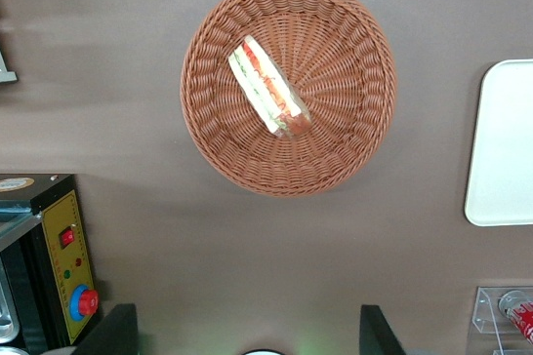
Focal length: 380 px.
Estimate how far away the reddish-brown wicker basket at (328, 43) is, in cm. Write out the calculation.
Actual size: about 28.9 cm
Edge pixels: (181, 86), (394, 86)
Apparent size = 394 - 181 = 213 px
Depth = focal length * actual size / apparent size = 380 * 28.9 / 213 = 51.6 cm
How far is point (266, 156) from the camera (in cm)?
58.6
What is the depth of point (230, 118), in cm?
56.8
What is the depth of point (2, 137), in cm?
59.1
